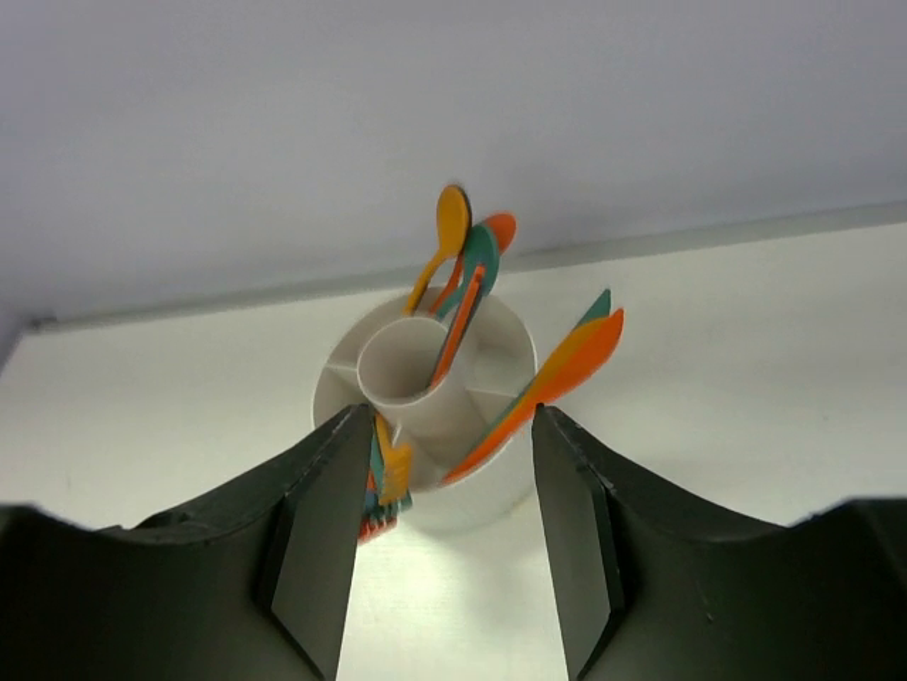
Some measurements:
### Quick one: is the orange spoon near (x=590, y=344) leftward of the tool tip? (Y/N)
N

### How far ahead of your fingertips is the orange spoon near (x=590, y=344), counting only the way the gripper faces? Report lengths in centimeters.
9.1 cm

